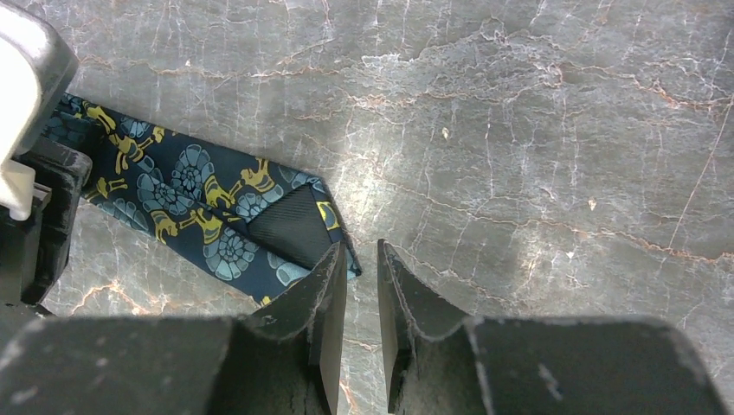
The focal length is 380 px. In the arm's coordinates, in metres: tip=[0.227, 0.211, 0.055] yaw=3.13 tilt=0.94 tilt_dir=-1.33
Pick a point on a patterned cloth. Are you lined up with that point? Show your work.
Patterned cloth: at (189, 190)
Going straight down, the gripper lands at: (391, 241)
Gap right in the picture ≈ -0.126 m
Gap up in the picture ≈ 0.029 m
Picture right, in the arm's axes = (cos(yaw), sin(yaw)) = (cos(3.13), sin(3.13)) = (-1.000, 0.012)
Picture up, in the arm's axes = (-sin(yaw), cos(yaw)) = (-0.012, -1.000)
Move = gap right · picture right + gap up · picture up = -0.126 · (-1.000, 0.012) + 0.029 · (-0.012, -1.000) = (0.126, -0.031) m
New position = tip + move = (0.227, 0.211) + (0.126, -0.031) = (0.353, 0.180) m
Distance to move = √(0.126² + (-0.031)²) = 0.130 m
Lined up (within 0.02 m)? 0.130 ≥ 0.02, so no
